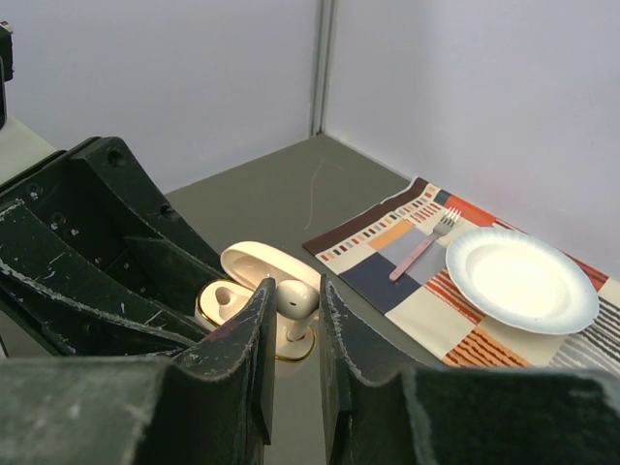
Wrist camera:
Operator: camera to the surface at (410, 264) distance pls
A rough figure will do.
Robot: 59 cm.
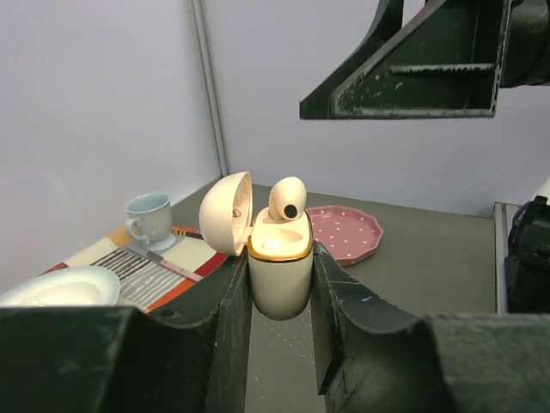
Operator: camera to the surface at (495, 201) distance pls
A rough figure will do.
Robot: 71 cm.
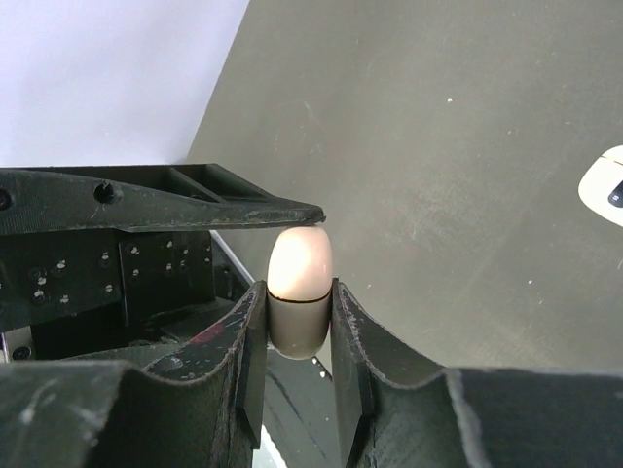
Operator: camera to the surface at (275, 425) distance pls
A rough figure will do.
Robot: 43 cm.
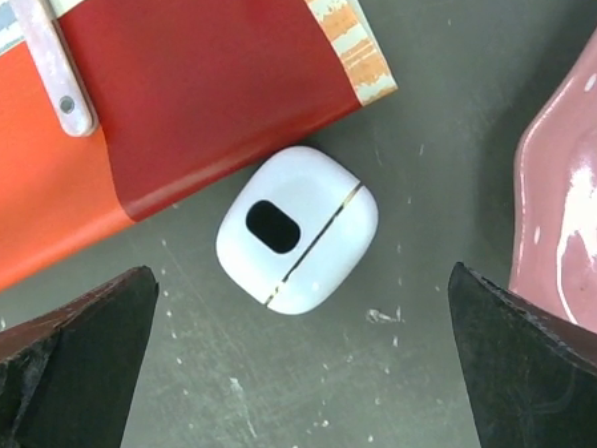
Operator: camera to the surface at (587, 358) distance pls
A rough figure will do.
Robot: 8 cm.
